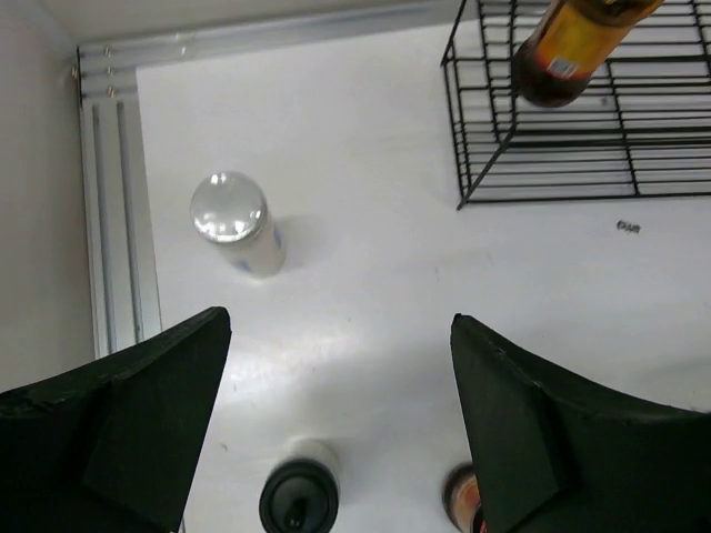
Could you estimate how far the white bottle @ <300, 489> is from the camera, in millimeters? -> 333 mm.
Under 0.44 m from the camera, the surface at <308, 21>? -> No.
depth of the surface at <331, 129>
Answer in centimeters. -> 52.2 cm.
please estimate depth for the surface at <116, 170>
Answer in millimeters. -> 517 mm.
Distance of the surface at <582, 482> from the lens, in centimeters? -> 6.4 cm.
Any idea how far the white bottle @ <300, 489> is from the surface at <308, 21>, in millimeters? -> 540 mm.
